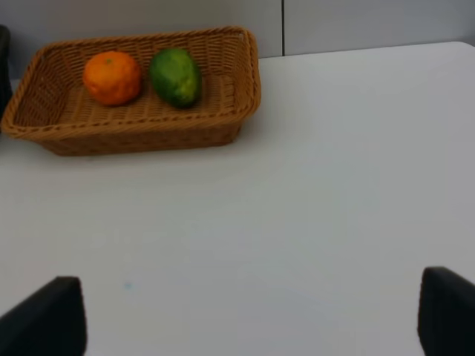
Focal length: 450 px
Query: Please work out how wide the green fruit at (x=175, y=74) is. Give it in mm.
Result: My estimate is 63 millimeters.
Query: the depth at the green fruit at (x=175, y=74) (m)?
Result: The depth is 0.557 meters.
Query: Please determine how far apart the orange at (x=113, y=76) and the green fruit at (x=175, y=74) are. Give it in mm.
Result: That's roughly 81 millimeters.
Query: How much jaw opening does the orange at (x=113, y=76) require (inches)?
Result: 2.9 inches or so.
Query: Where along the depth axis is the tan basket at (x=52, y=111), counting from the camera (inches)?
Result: That's 23.1 inches.
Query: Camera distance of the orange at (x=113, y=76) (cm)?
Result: Roughly 56.9 centimeters from the viewpoint.
